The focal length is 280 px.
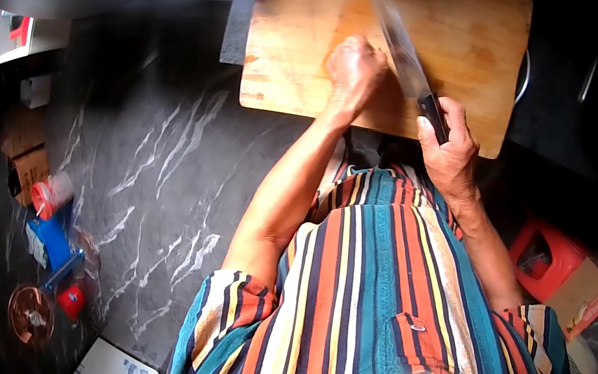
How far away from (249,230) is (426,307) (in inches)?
7.81

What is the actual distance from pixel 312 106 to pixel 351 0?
0.179m

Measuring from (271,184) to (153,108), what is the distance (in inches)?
54.82

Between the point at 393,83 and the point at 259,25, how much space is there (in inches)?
9.05

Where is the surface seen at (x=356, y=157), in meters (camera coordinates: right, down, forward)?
(0.256, -0.132, 1.252)

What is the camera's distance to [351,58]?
31.3 cm

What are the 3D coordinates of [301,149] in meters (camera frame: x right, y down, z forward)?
(0.003, -0.042, 0.323)

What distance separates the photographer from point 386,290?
224 mm

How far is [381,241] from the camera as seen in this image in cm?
28.4

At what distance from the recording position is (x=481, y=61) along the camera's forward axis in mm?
339

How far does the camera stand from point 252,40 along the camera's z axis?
40.6 cm

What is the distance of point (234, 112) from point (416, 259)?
1.165 metres

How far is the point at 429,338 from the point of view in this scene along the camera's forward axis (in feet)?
0.585

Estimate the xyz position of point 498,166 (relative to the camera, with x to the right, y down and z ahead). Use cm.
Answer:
(97.3, -11.1, 114.2)

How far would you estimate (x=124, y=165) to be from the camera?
1592 millimetres

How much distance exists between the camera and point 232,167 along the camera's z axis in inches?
55.11

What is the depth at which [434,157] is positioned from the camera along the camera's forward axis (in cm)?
30.3
